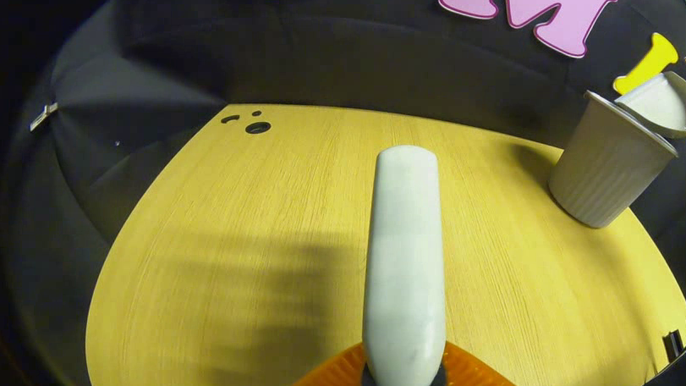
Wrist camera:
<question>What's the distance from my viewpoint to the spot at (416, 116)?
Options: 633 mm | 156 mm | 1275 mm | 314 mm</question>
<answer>633 mm</answer>
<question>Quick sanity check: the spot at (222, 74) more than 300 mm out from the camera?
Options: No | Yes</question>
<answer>Yes</answer>
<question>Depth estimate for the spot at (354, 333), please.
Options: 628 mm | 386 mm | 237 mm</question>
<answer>237 mm</answer>
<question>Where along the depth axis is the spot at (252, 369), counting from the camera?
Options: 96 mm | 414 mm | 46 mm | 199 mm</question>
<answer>199 mm</answer>
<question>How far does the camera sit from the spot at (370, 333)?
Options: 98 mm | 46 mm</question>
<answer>98 mm</answer>
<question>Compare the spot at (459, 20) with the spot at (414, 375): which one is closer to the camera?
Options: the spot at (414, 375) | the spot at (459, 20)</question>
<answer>the spot at (414, 375)</answer>
